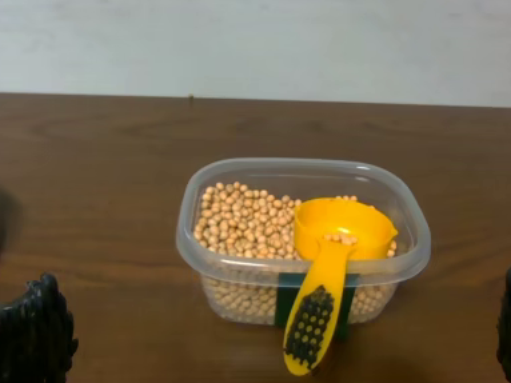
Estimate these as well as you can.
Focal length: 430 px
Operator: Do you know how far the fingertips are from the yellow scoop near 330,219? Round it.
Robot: 22 centimeters
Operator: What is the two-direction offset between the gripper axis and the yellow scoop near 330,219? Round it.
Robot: 4 centimeters right / 9 centimeters down
